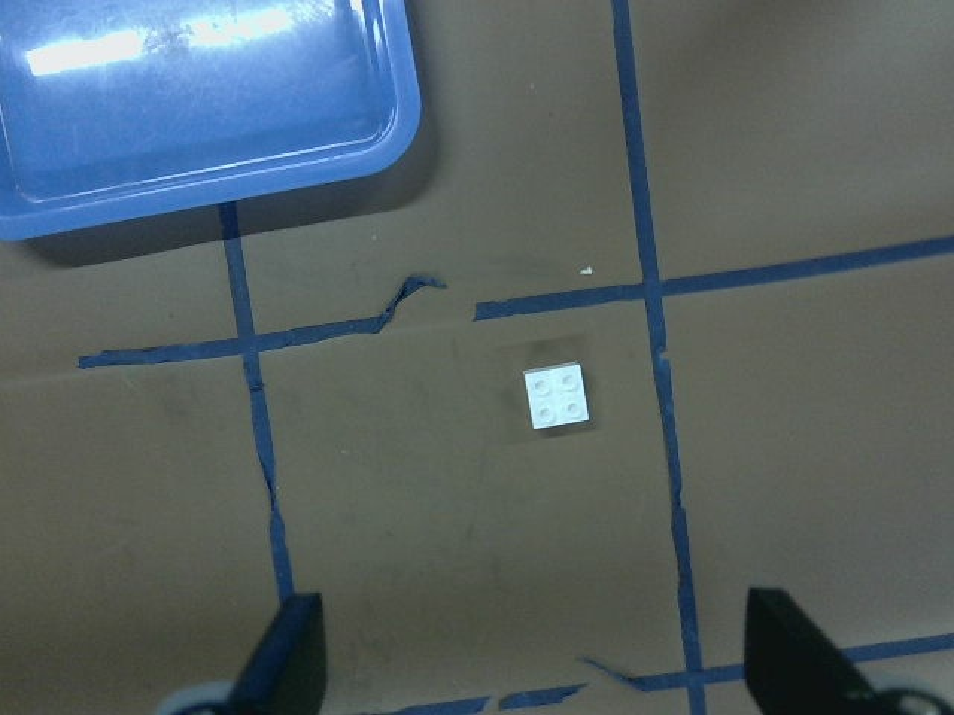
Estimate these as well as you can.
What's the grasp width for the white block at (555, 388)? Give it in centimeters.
3.2

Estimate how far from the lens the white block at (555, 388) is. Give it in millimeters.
383

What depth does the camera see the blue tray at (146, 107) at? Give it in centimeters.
39.5

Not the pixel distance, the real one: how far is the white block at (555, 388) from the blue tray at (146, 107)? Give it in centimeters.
28.4

